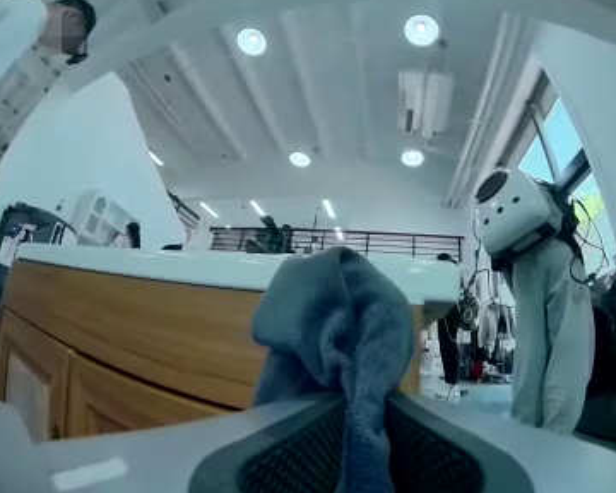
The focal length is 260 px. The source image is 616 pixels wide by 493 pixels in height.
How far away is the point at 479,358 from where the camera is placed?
11.667 feet

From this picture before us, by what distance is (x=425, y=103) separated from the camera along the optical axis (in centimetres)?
451.5

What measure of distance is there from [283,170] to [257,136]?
1.311 meters

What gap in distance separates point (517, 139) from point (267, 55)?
18.300ft

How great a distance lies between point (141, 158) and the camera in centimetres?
428.2

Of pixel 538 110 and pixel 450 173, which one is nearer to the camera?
pixel 538 110

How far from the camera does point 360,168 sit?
24.492ft

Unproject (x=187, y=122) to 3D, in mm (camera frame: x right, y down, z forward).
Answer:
(-3739, -3716, 7509)

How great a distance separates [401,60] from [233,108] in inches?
185.70

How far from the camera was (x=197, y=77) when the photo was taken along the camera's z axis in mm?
6056

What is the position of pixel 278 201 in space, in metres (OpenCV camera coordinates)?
(-0.930, -1.385, 8.060)

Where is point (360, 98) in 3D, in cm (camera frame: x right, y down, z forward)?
(106.6, -343.6, 551.3)

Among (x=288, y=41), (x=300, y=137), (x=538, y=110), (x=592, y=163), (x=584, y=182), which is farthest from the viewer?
(x=300, y=137)

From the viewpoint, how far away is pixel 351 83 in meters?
5.335

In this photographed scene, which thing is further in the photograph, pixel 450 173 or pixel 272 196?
pixel 272 196

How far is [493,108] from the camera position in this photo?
3.633 m

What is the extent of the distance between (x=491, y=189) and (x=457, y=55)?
457.3cm

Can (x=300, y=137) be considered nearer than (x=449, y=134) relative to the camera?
No

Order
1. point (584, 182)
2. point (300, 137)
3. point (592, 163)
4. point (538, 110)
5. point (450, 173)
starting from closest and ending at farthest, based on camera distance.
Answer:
1. point (592, 163)
2. point (584, 182)
3. point (538, 110)
4. point (450, 173)
5. point (300, 137)

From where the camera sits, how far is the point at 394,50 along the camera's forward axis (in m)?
4.153

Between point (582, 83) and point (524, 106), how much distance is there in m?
1.958

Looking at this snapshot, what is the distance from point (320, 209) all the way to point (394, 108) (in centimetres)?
338.1

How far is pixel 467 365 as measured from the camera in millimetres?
3878
